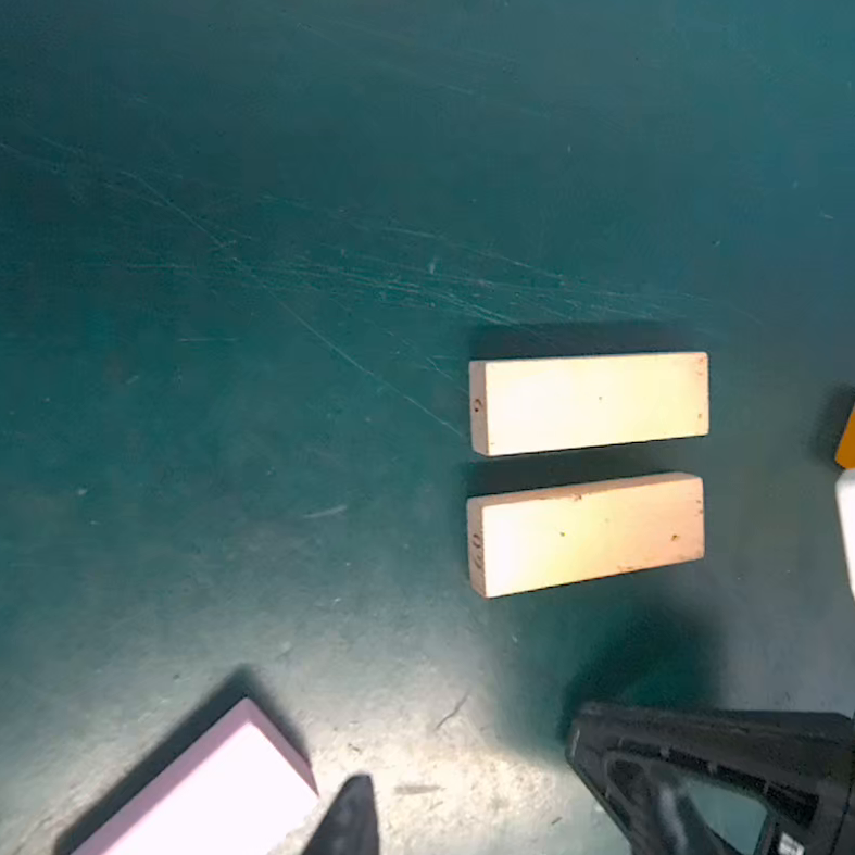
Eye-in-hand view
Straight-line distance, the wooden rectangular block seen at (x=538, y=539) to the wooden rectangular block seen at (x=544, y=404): 3.6 cm.
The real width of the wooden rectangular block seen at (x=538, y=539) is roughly 2.7 cm.
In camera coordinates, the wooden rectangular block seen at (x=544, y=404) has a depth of 20.8 cm.
